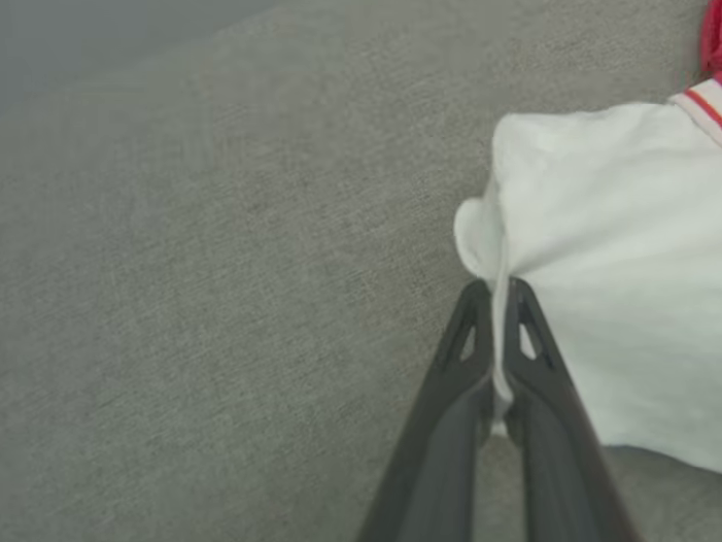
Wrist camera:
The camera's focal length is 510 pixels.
What is the Euclidean distance between the spot at column 79, row 117 and the spot at column 2, row 82?
[A] 24.1 cm [B] 36.4 cm
B
Say which is nearer to the lens: the spot at column 27, row 341 or the spot at column 356, row 499.
[A] the spot at column 27, row 341 [B] the spot at column 356, row 499
B
What's the as-the-crow-flies distance from the spot at column 214, row 76 to the spot at column 37, row 322?
[A] 20.6 cm [B] 6.7 cm [C] 11.7 cm
C
Let me know the depth of the spot at column 214, row 76.
[A] 43.2 cm [B] 12.5 cm [C] 23.3 cm [D] 80.4 cm
C
distance camera the spot at column 37, row 322
[A] 9.6 cm [B] 29.5 cm [C] 20.3 cm [D] 14.0 cm
C
Report the depth value at the spot at column 57, row 347.
[A] 165.7 cm [B] 19.8 cm [C] 81.6 cm [D] 40.1 cm
B
